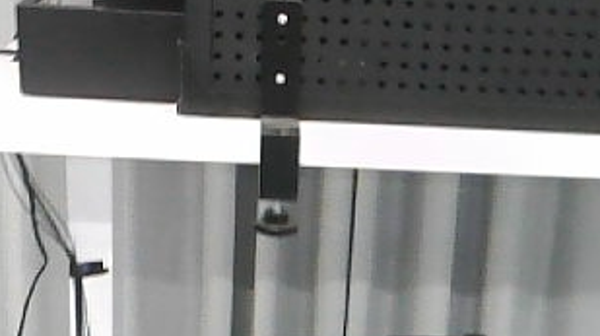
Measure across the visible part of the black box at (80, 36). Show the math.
Real size ≈ 12.3 cm
Edge pixels: (19, 34), (182, 41)
Apparent size = √((182 - 19)² + (41 - 34)²) = 163 px
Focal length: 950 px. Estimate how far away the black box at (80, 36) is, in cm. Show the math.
Distance from the camera = focal length · real size / apparent size = 950 · 12.3 / 163 = 71.7 cm
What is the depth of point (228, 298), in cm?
151.3
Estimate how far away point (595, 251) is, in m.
1.54
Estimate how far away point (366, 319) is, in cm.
153.0
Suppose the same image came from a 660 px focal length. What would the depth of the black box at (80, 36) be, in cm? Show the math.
Distance from the camera = focal length · real size / apparent size = 660 · 12.3 / 163 = 49.8 cm
